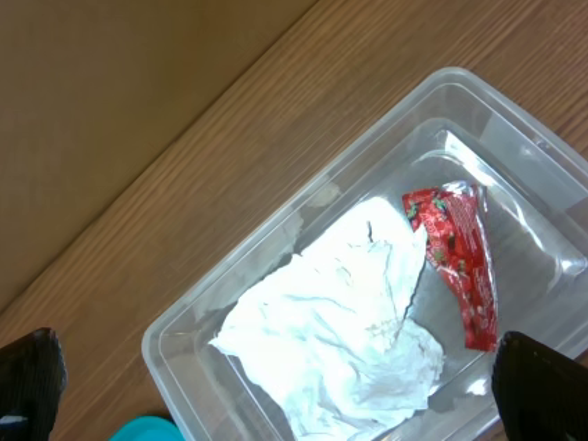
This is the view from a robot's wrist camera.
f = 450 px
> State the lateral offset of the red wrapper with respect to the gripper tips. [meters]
0.139 m right.
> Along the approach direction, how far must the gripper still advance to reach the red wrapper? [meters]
Roughly 0.259 m.
